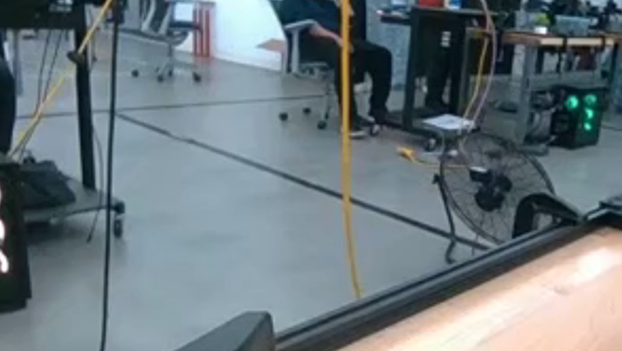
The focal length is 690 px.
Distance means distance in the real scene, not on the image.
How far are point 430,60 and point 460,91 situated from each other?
0.28 meters

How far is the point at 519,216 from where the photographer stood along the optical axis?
82.1 centimetres

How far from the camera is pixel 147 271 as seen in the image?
251.5 cm

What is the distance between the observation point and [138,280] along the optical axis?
96.82 inches

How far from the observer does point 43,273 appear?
250.9 cm

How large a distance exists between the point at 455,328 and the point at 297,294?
1.88m

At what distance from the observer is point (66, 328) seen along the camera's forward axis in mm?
2149

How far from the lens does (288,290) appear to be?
2.39 m

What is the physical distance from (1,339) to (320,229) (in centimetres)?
130.3

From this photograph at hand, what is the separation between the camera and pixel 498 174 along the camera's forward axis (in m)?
2.81

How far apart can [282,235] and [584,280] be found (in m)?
2.32

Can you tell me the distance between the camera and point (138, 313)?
222.8cm

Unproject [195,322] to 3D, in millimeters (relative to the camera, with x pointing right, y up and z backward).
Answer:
(-346, -456, -2181)

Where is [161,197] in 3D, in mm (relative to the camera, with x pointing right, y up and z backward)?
(-661, -105, -3272)

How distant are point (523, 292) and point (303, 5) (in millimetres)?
4754

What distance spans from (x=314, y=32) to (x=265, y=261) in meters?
2.82

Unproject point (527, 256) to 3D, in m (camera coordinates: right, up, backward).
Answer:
(0.214, -0.080, -0.651)

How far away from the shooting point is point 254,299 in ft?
7.62
